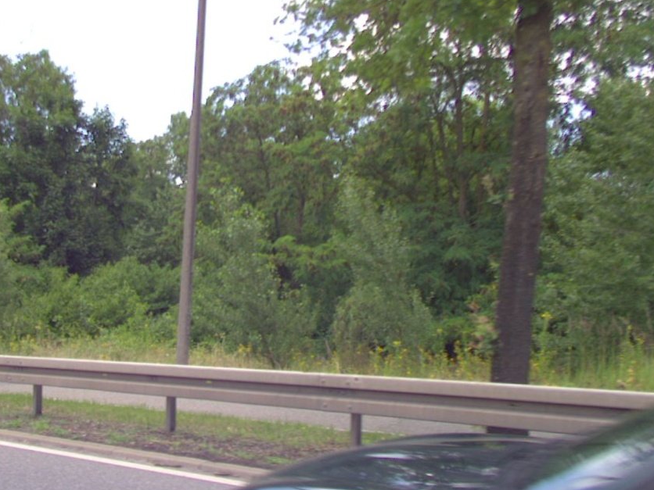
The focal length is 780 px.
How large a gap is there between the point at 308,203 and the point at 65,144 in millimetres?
10379

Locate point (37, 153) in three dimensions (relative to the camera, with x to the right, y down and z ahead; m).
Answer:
(-11.30, -3.57, 29.32)

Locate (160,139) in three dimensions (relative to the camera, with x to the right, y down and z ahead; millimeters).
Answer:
(-10585, -6628, 49490)

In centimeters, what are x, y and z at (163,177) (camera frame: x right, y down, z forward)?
(-1105, -450, 5221)

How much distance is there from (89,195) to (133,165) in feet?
10.1

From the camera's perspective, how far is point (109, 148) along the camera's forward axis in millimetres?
31778

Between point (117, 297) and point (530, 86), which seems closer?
point (530, 86)

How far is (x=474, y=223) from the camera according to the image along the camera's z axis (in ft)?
69.0

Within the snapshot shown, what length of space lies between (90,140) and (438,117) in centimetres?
1631

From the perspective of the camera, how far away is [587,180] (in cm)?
1448

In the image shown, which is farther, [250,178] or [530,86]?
[250,178]

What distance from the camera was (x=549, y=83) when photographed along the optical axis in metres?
6.98

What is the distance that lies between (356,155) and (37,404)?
11922 mm

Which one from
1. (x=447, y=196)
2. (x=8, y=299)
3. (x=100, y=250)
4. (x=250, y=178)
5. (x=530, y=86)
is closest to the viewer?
(x=530, y=86)

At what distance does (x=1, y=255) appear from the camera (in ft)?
66.2

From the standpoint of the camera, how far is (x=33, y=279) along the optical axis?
23563mm

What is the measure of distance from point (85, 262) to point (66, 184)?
315 cm

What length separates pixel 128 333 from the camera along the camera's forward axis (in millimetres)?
21757

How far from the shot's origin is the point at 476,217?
851 inches

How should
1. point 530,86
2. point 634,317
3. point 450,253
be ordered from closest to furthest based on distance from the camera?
point 530,86 → point 634,317 → point 450,253

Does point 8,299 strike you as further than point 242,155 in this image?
No

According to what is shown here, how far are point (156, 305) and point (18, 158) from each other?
8487mm

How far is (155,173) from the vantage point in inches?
1912
